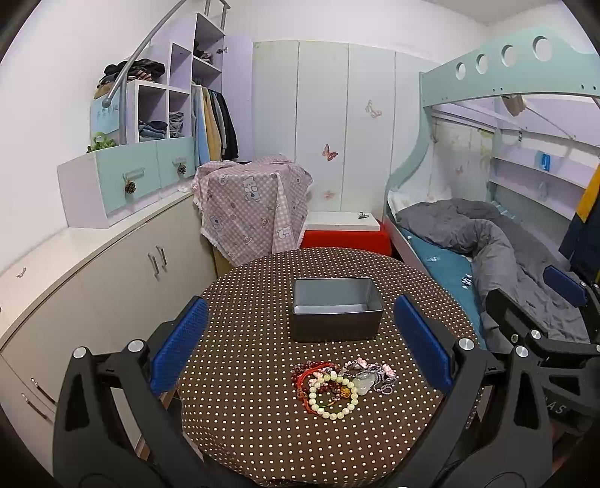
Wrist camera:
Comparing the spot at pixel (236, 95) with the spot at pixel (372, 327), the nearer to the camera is the spot at pixel (372, 327).
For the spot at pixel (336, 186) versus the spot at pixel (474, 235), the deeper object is the spot at pixel (336, 186).
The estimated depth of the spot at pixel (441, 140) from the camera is 160cm.
